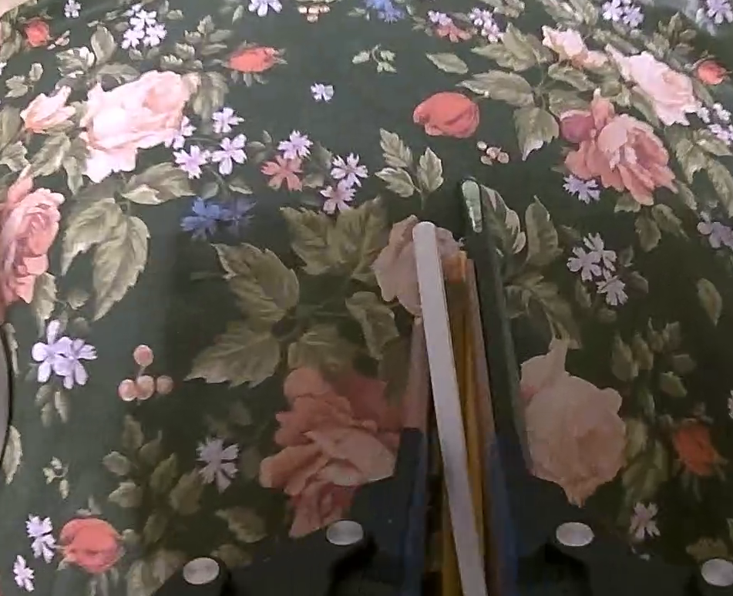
Tell me the distance from the viewpoint to the point at <483, 16>.
20.7 centimetres or so.
Tell me the distance from the viewpoint to the point at <278, 462>.
13.1 centimetres or so.
Tell me the distance from the viewpoint to the point at <374, 55>.
19.0 centimetres or so.
